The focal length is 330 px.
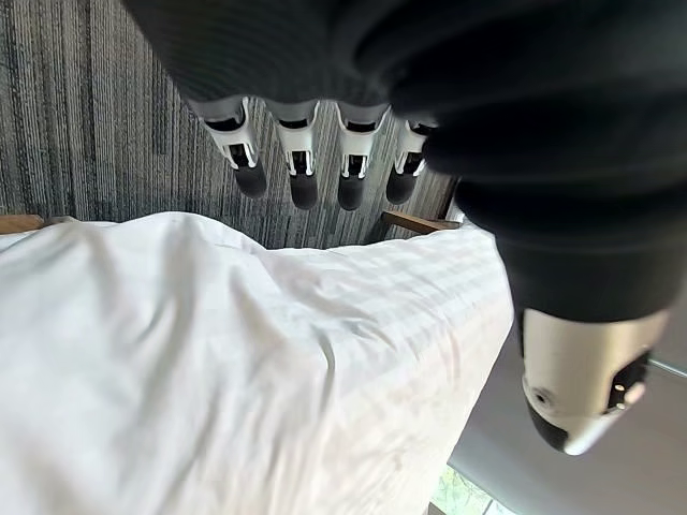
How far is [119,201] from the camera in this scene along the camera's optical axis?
65.8 cm

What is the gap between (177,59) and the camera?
0.07m

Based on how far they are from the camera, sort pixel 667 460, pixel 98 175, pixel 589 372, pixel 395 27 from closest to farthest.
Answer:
pixel 395 27, pixel 589 372, pixel 98 175, pixel 667 460

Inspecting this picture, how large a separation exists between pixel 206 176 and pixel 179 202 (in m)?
0.08

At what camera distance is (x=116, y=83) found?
0.57 m

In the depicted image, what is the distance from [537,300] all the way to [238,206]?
0.87 meters

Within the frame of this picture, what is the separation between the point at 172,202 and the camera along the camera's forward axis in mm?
730

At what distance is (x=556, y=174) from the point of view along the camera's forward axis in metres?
0.05

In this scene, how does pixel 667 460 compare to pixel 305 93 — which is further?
pixel 667 460

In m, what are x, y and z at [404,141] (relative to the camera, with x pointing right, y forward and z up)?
(0.025, 0.160, 0.064)

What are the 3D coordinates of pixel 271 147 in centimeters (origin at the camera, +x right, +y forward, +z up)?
(-19.9, 83.8, 32.2)

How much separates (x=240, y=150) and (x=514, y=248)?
126 mm

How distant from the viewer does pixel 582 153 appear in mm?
49

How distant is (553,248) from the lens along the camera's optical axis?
0.202 feet

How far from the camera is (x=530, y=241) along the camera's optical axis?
0.06 metres

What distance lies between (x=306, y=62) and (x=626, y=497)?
199.6cm

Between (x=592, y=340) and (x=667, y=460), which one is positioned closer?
(x=592, y=340)

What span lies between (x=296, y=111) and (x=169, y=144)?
0.66 m

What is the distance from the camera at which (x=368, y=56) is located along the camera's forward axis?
0.193 ft

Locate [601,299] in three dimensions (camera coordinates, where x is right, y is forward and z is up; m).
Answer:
(0.047, 0.064, -0.004)

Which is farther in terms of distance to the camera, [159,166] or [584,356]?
[159,166]

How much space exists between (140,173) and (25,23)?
0.26 m

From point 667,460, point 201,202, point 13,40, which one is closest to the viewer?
point 13,40
